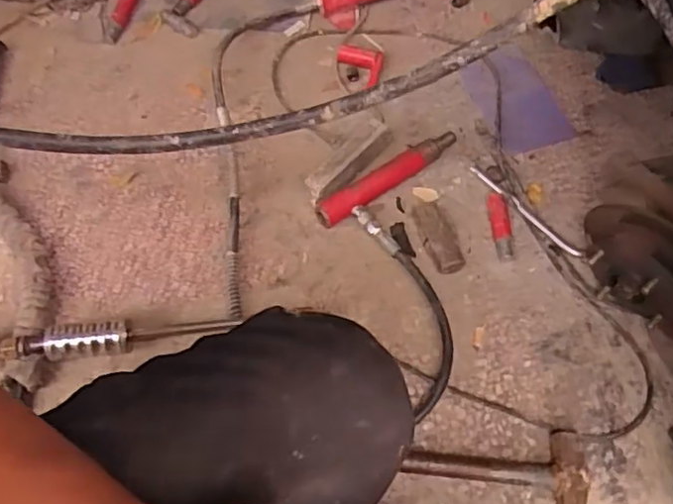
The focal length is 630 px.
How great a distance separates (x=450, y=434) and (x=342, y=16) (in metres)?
0.804

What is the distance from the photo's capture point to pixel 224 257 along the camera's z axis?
0.938m

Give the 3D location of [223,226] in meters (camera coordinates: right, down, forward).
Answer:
(-0.170, -0.039, 0.961)

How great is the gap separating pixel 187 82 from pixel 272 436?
859mm

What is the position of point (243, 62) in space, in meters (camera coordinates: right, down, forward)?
(-0.172, -0.351, 1.168)

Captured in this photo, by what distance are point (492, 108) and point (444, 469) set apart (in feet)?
2.013

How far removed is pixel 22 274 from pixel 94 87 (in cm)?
38.3

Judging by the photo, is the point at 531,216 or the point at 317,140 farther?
the point at 317,140

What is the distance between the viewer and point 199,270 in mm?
931

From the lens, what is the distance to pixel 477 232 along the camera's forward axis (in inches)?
37.77

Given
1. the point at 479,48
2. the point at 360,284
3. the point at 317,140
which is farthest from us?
the point at 317,140

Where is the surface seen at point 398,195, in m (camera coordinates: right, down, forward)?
(0.100, -0.090, 0.996)

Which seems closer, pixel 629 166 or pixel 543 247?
pixel 629 166

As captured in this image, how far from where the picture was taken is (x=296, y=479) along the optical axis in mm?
410

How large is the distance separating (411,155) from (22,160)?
62.5 centimetres

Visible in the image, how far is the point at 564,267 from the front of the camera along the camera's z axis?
0.922m

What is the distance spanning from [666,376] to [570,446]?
0.648 ft

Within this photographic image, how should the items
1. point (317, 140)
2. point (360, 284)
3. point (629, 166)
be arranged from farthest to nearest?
point (317, 140) > point (360, 284) > point (629, 166)

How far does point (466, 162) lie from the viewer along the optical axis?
101.6cm

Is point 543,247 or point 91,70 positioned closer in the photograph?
point 543,247

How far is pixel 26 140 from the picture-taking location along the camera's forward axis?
2.241 ft

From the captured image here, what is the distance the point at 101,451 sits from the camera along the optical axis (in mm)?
430

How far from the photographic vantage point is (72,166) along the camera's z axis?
1.032 metres
